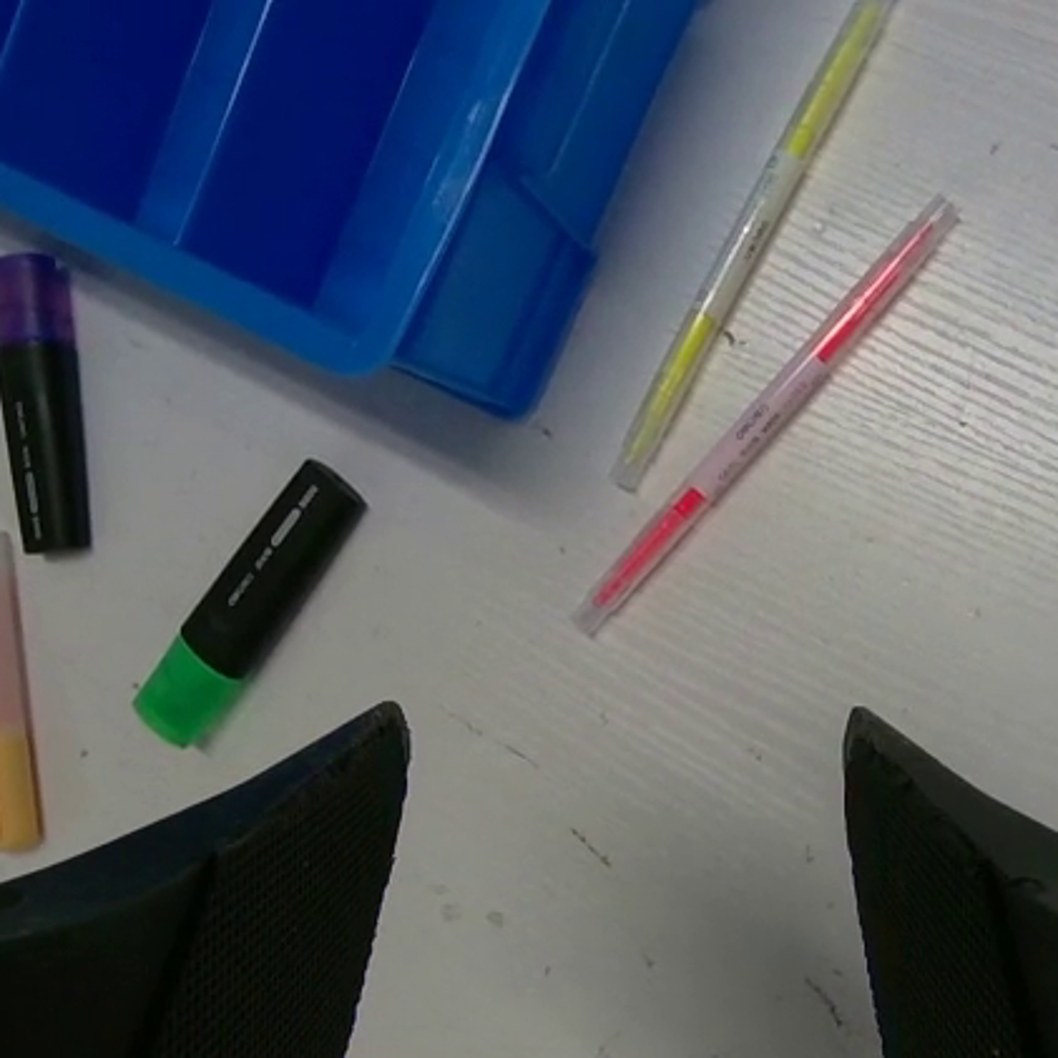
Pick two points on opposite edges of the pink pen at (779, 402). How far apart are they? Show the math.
Physical size ≈ 15.4 cm
Edge pixels: (582, 628), (951, 206)
Size in the image = √((951 - 582)² + (628 - 206)²) = 561 px
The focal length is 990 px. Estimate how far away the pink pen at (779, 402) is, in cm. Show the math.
Distance = focal length · physical size / size in the image = 990 · 15.4 / 561 = 27.2 cm
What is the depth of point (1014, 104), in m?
0.26
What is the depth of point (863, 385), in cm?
26.8
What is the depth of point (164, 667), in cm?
32.2
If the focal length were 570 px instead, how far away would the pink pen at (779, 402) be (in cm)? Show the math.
Distance = focal length · physical size / size in the image = 570 · 15.4 / 561 = 15.6 cm
